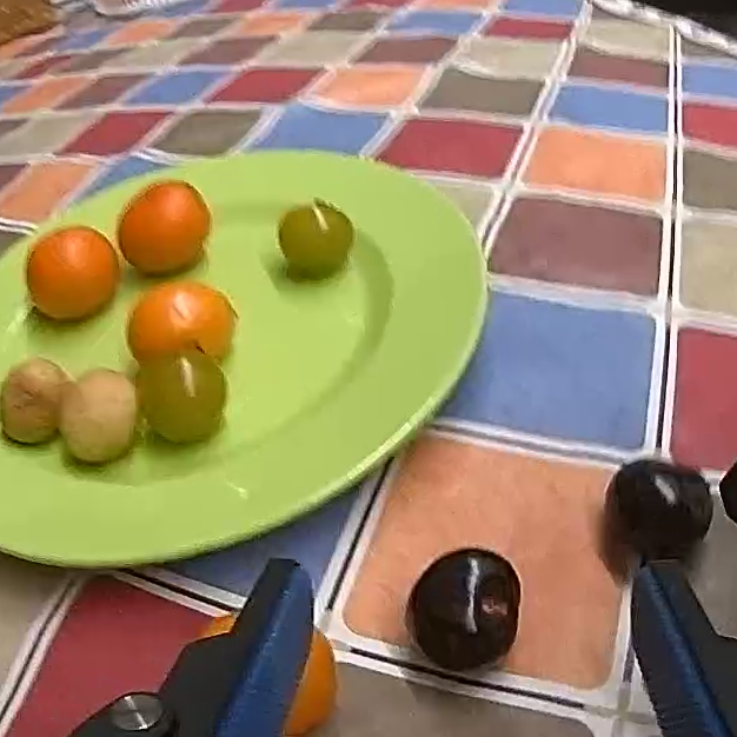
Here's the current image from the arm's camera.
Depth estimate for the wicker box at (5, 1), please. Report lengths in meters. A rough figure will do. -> 0.65 m
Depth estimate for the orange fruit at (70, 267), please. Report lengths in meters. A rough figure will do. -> 0.24 m
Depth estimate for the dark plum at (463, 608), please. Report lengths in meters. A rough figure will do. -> 0.16 m
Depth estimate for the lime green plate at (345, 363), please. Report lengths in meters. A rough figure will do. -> 0.24 m
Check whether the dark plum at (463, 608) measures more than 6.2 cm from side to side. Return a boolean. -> false
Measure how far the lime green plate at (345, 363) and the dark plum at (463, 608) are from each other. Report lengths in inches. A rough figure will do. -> 4 in
